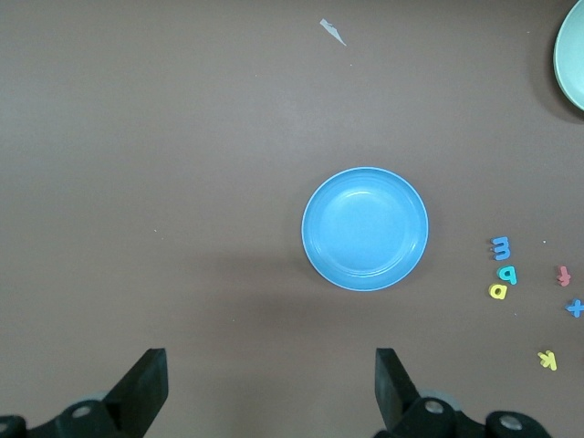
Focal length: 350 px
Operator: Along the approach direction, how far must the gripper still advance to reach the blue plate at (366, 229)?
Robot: 40.7 centimetres.
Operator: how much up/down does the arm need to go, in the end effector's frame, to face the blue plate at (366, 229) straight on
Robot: 1.6 centimetres up.
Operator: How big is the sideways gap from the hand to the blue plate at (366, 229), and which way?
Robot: 12.4 centimetres to the right.
